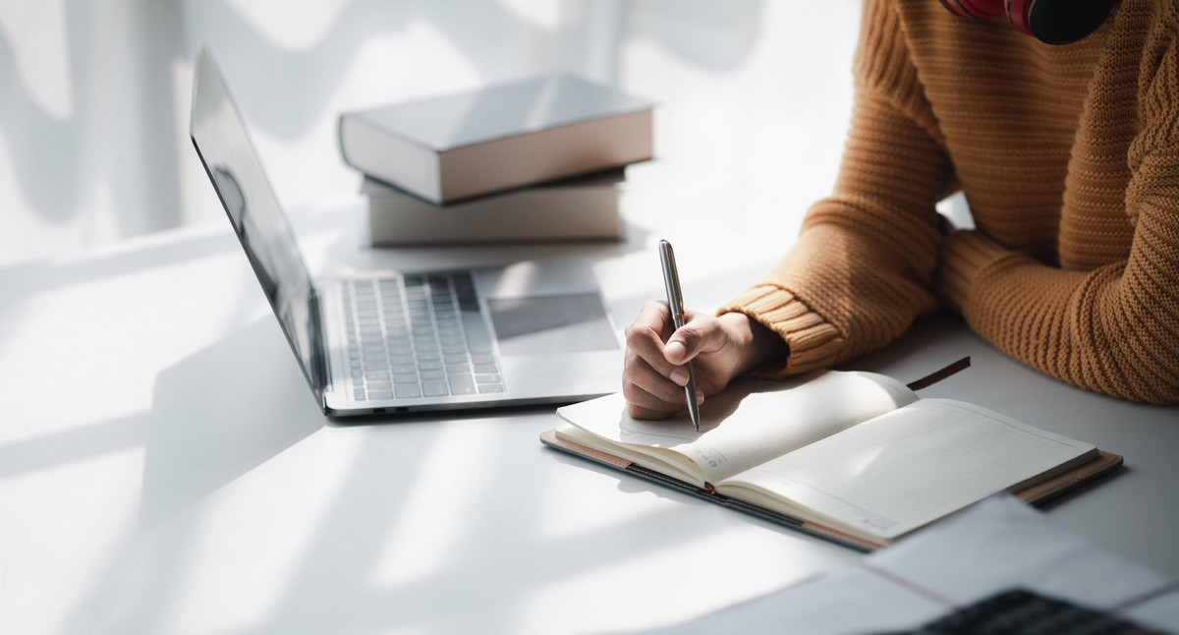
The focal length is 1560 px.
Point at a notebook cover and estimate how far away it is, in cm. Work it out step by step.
Position in the image: (818, 529)
Edges: (540, 439), (1115, 468)
Size in the image = √((1115 − 540)² + (468 − 439)²) = 576 px
True size ≈ 29.6 cm
Depth = focal length × true size / size in the image = 1560 × 29.6 / 576 = 80.2 cm
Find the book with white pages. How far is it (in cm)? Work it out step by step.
Position in the image: (833, 451)
Edges: (541, 436), (1116, 465)
Size in the image = √((1116 − 541)² + (465 − 436)²) = 576 px
True size ≈ 30.2 cm
Depth = focal length × true size / size in the image = 1560 × 30.2 / 576 = 81.8 cm
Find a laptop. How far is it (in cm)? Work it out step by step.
Position in the image: (408, 310)
Edges: (189, 133), (613, 391)
Size in the image = √((613 − 189)² + (391 − 133)²) = 496 px
True size ≈ 31.7 cm
Depth = focal length × true size / size in the image = 1560 × 31.7 / 496 = 99.7 cm
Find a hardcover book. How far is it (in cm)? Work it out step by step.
Position in the image: (497, 136)
Edges: (342, 152), (650, 122)
Size in the image = √((650 − 342)² + (152 − 122)²) = 309 px
True size ≈ 23.9 cm
Depth = focal length × true size / size in the image = 1560 × 23.9 / 309 = 120.7 cm
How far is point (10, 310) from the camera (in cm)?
106.3
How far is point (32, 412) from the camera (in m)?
0.923
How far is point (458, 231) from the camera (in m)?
1.215
